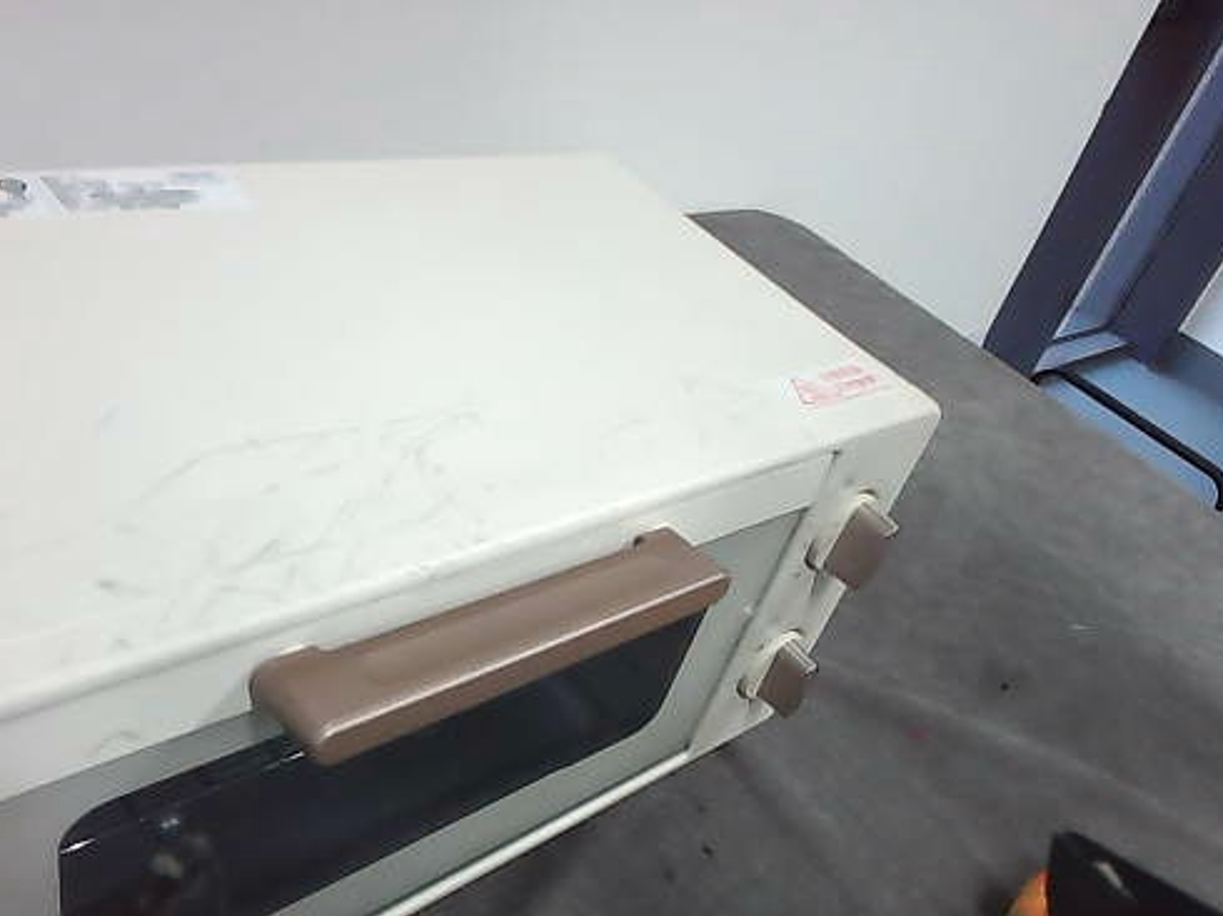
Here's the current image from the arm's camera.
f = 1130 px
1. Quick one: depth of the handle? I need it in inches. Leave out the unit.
10.9
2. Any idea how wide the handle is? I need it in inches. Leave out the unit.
1.0
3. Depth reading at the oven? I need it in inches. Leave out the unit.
12.1
